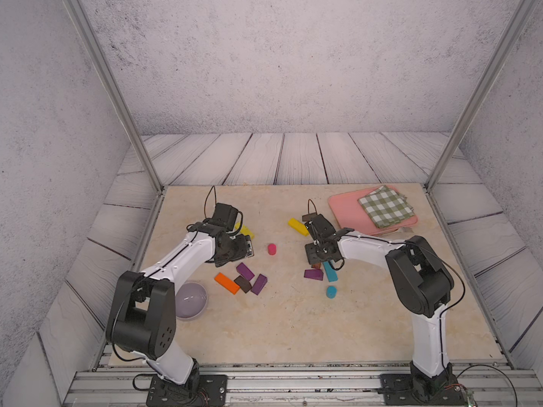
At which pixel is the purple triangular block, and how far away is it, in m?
(243, 270), 0.973 m
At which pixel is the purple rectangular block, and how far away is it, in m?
(260, 283), 0.936 m
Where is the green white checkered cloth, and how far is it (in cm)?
(386, 207), 113.9 cm
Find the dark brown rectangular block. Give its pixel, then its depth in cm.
(244, 285), 93.2 cm
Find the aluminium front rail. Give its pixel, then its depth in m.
(498, 391), 0.755 m
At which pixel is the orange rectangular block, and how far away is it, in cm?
(221, 278), 96.0 cm
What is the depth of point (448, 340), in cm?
83.2
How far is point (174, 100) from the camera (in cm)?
97.6
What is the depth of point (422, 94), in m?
0.97
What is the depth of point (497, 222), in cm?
90.0
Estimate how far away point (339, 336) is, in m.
0.84
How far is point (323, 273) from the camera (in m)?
0.97
